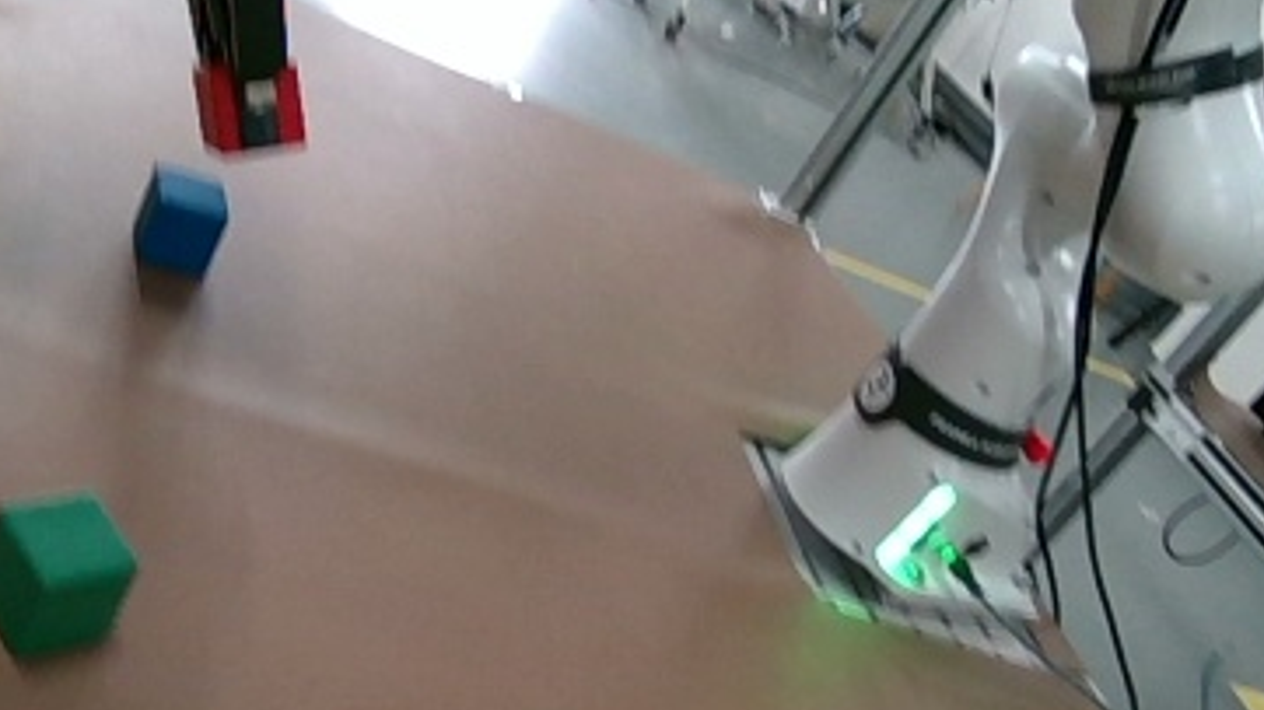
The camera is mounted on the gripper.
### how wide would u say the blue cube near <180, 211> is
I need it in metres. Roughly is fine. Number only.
0.06

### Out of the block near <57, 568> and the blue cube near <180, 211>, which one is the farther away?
blue cube

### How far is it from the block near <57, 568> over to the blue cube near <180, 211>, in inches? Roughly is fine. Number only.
15

